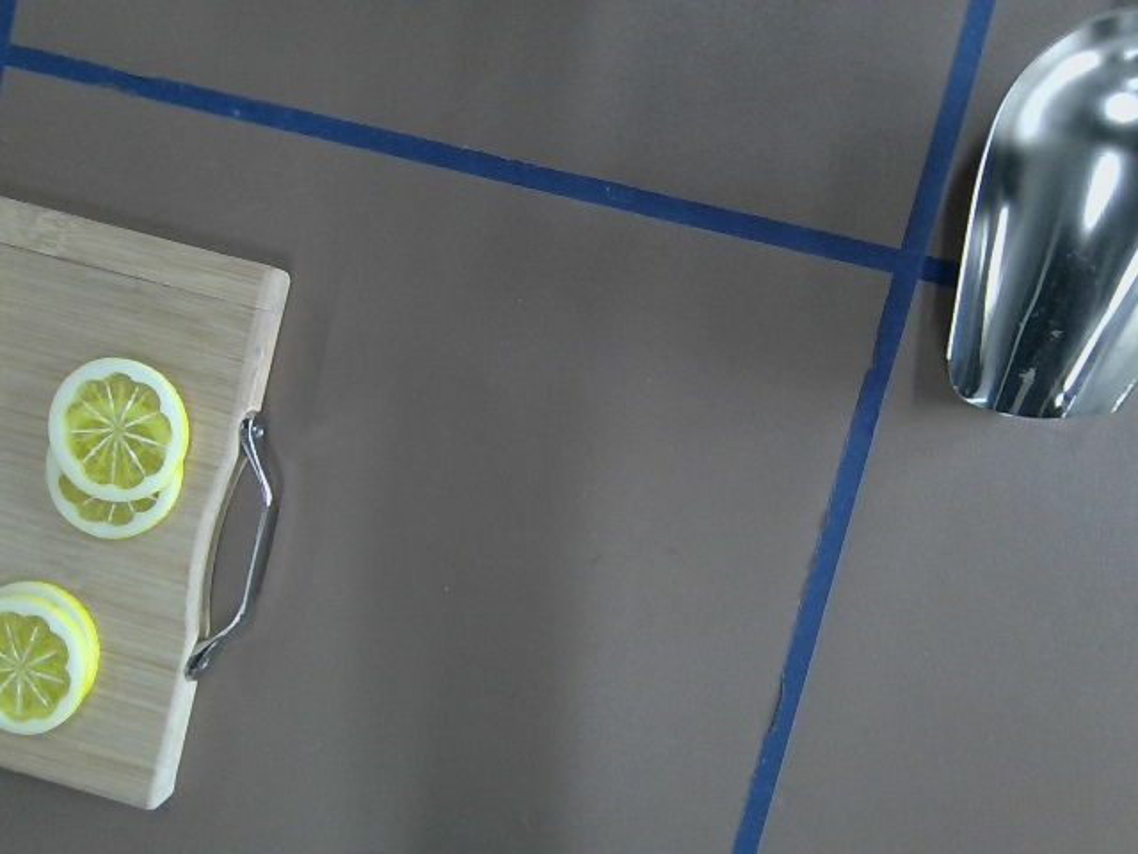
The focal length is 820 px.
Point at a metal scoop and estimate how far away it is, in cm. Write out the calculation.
Pixel: (1044, 321)
Edges: (1042, 54), (1042, 417)
Size in pixels = 417 - 54 = 363 px
Physical size ≈ 13.8 cm
Depth = focal length · physical size / size in pixels = 820 · 13.8 / 363 = 31.2 cm
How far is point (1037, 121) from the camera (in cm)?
31.1
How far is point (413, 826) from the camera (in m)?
0.367
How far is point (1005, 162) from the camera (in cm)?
31.6
